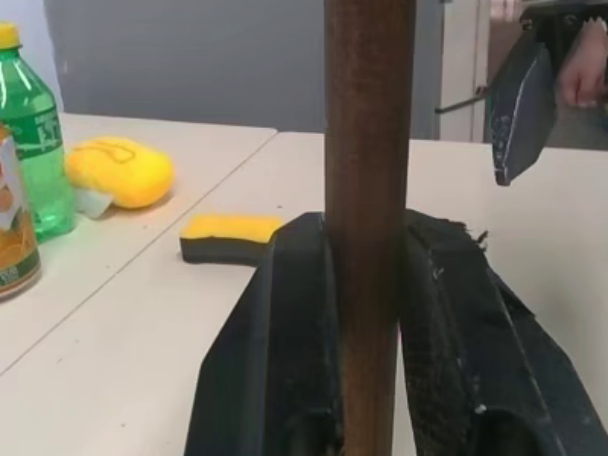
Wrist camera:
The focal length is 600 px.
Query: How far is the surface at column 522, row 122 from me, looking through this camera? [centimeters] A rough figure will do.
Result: 17 centimeters.
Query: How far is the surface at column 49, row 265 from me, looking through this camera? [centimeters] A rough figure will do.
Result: 42 centimeters.
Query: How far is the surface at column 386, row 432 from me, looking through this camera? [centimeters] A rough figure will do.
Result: 10 centimeters.
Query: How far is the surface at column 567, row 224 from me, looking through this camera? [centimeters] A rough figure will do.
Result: 44 centimeters.
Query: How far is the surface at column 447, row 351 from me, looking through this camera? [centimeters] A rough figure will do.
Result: 7 centimeters.
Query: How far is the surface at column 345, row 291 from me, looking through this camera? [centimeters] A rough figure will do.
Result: 9 centimeters.
